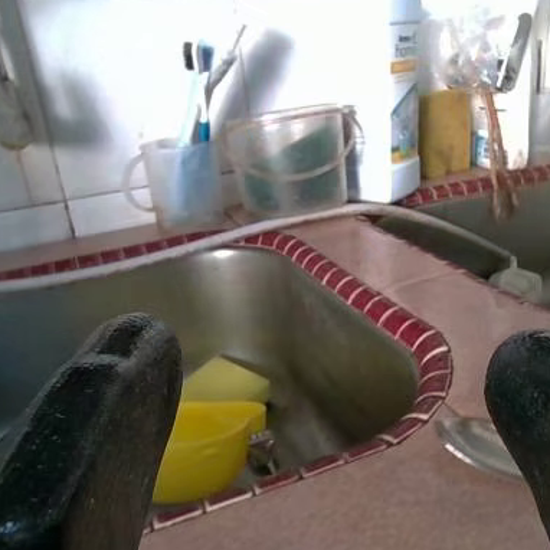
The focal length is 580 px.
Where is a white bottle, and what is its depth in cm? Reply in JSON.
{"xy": [382, 13], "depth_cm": 50.0}
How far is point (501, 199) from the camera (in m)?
0.635
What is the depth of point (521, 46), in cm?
58.9
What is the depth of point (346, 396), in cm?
42.9
